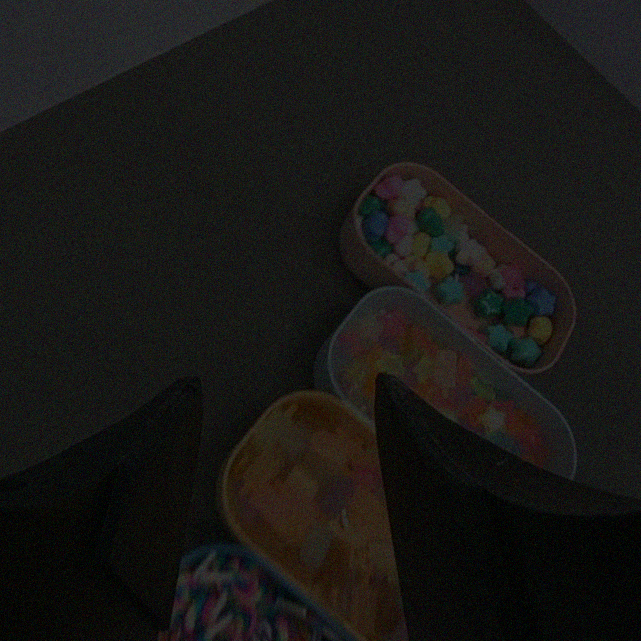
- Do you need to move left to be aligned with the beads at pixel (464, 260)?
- No.
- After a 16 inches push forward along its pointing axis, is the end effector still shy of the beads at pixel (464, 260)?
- No.
